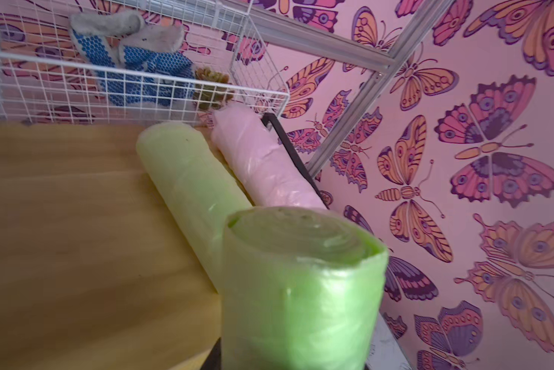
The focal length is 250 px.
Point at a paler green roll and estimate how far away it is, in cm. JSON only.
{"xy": [186, 174], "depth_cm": 18.1}
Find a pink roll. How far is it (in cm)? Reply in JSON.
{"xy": [260, 158], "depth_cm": 22.9}
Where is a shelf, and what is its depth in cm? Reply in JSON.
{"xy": [52, 221], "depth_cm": 16.5}
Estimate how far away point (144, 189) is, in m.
0.207
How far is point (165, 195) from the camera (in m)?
0.189
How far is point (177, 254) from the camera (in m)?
0.190
